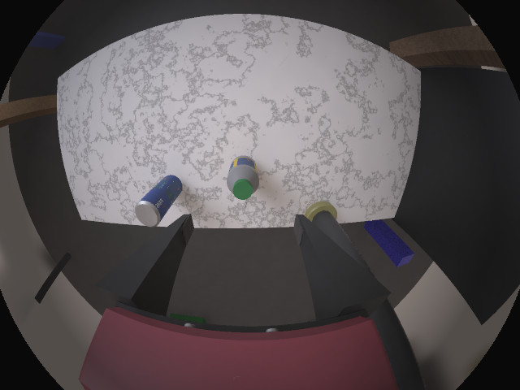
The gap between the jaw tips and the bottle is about 0.123 m.
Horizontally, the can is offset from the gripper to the left.
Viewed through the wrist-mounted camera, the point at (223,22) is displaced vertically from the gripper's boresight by 0.309 m up.
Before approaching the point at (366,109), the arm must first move 0.278 m to the right and 0.133 m up.
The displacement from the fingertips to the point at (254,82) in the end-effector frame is 0.013 m to the right, 0.161 m up and 0.226 m forward.
